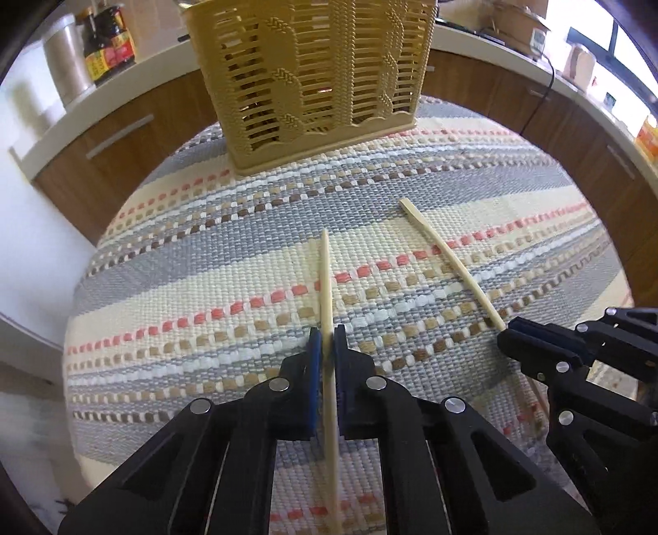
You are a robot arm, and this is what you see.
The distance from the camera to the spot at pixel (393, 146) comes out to 202 mm.
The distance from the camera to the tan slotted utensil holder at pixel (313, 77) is 135 mm.
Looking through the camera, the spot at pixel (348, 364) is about 92 mm away.
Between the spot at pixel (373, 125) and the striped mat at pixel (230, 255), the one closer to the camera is the striped mat at pixel (230, 255).
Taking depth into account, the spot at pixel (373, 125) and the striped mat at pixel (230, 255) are 163 mm apart.
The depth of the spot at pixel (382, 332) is 132 mm.
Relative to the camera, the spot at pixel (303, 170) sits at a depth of 189 mm.
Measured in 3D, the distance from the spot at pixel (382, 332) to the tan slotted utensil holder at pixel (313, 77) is 171 mm.
